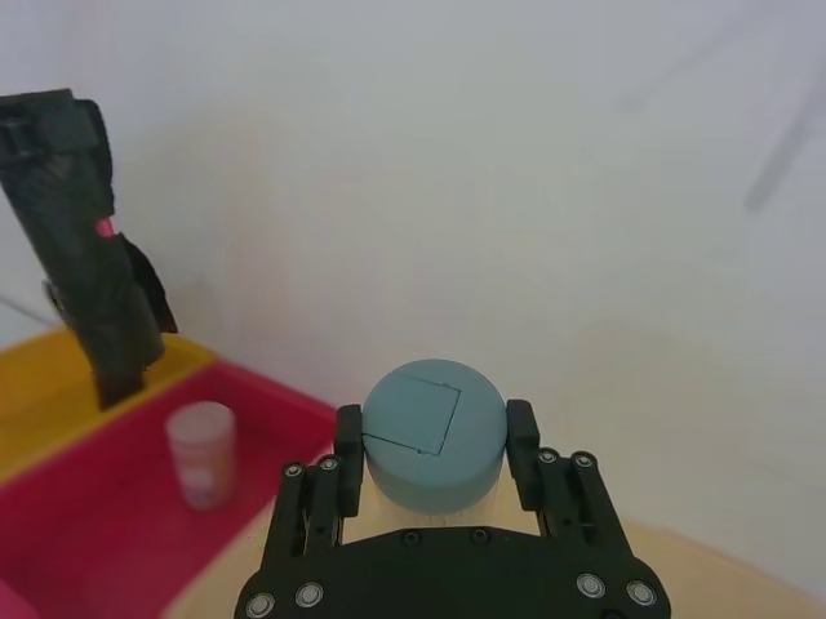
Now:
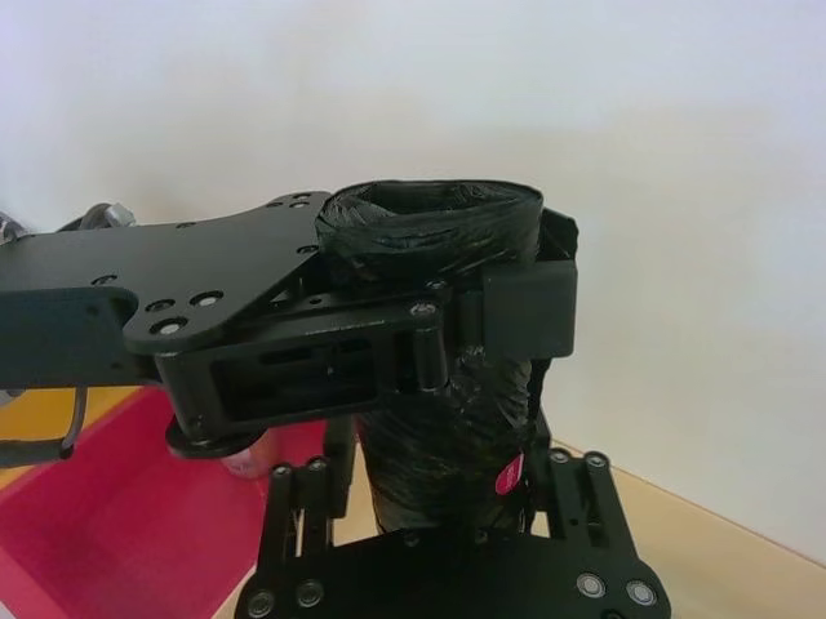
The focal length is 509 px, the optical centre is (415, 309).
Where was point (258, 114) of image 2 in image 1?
[249, 183]
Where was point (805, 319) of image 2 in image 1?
[662, 324]
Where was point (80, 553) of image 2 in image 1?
[26, 583]
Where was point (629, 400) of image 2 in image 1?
[548, 412]
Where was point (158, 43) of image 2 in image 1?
[170, 127]
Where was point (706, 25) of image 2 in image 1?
[572, 121]
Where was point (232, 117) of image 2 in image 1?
[226, 186]
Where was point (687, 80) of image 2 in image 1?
[565, 155]
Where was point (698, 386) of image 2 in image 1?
[598, 391]
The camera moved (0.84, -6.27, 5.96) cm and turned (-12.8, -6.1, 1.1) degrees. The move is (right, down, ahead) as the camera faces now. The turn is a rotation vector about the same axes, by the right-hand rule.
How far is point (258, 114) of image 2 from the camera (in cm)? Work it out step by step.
In image 1: (249, 183)
Lens distortion: small
With the camera's turn undone = (249, 183) rotated by (12.8, 6.1, -1.1) degrees = (293, 62)
Parallax in y = 62 − 114 = -52 px
Pixels from centre = 62 − 309 = -247 px
Depth = (focal length × move down − pixels from centre × move ahead) / parallax = (509 × (-6.27) − (-247) × 5.96) / (-52) = (-3191.43 − (-1472.12)) / (-52) = -1719.31 / (-52) = 33.1 cm
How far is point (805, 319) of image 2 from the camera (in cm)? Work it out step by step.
In image 1: (662, 324)
Lens distortion: small
With the camera's turn undone = (662, 324) rotated by (12.8, 6.1, -1.1) degrees = (738, 201)
Parallax in y = 201 − 319 = -118 px
Pixels from centre = 201 − 309 = -108 px
Depth = (focal length × move down − pixels from centre × move ahead) / parallax = (509 × (-6.27) − (-108) × 5.96) / (-118) = (-3191.43 − (-643.68)) / (-118) = -2547.75 / (-118) = 21.6 cm
